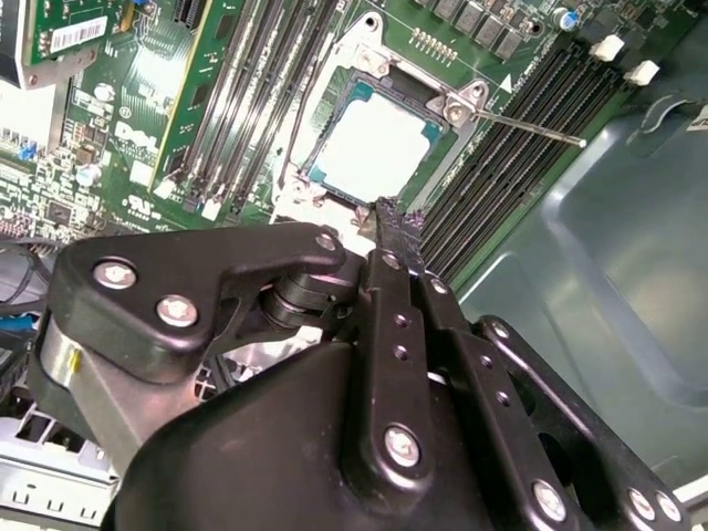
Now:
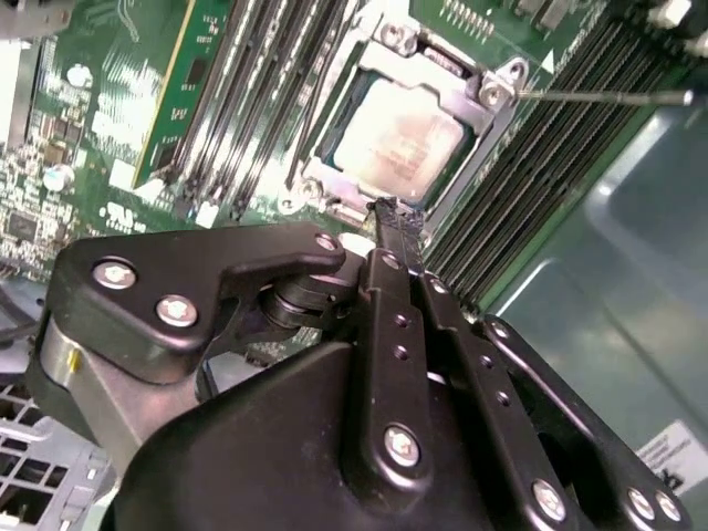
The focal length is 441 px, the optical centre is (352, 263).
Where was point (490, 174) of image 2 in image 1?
[456, 177]
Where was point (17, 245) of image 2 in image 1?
[55, 227]
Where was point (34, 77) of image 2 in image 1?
[67, 92]
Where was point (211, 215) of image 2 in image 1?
[215, 210]
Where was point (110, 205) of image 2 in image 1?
[130, 197]
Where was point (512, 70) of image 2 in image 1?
[475, 89]
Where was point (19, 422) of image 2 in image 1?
hidden
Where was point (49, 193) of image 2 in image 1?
[80, 186]
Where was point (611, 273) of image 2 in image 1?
[551, 270]
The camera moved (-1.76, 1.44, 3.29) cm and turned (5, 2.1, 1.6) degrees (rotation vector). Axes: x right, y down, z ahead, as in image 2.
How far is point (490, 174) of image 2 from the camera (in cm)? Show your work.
In image 1: (456, 177)
Lens distortion: small
With the camera's turn undone = (456, 177) rotated by (-5, -2.1, -1.6) degrees = (436, 214)
Disparity in x = 436 - 490 = -54 px
Pixels from centre = 436 - 352 = 84 px
Depth = (focal length × move right - pixels from centre × move ahead) / disparity = (441 × (-1.76) - 84 × 3.29) / (-54) = (-776.16 - 276.36) / (-54) = -1052.52 / (-54) = 19.5 cm
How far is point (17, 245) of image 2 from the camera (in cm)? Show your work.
In image 1: (55, 227)
Lens distortion: small
With the camera's turn undone = (55, 227) rotated by (-5, -2.1, -1.6) degrees = (31, 274)
Disparity in y = 274 - 245 = 29 px
Pixels from centre = 274 - 263 = 11 px
Depth = (focal length × move down - pixels from centre × move ahead) / disparity = (441 × 1.44 - 11 × 3.29) / 29 = (635.04 - 36.19) / 29 = 598.85 / 29 = 20.7 cm
